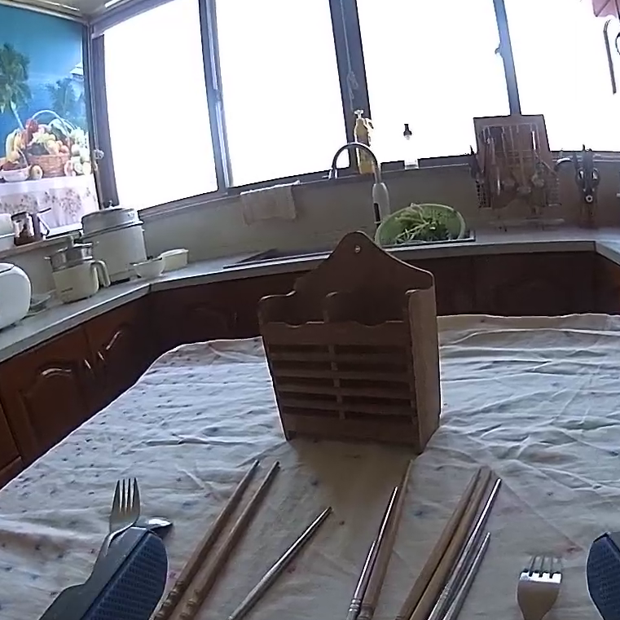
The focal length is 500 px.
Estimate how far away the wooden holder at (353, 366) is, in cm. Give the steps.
Physical span ≈ 18.9 cm
Edges: (344, 236), (353, 442)
Span in pixels = √((353 - 344)² + (442 - 236)²) = 206 px
Depth = focal length · physical span / span in pixels = 500 · 18.9 / 206 = 45.9 cm
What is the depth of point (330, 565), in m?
0.304
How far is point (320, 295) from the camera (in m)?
0.472
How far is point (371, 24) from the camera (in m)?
1.747
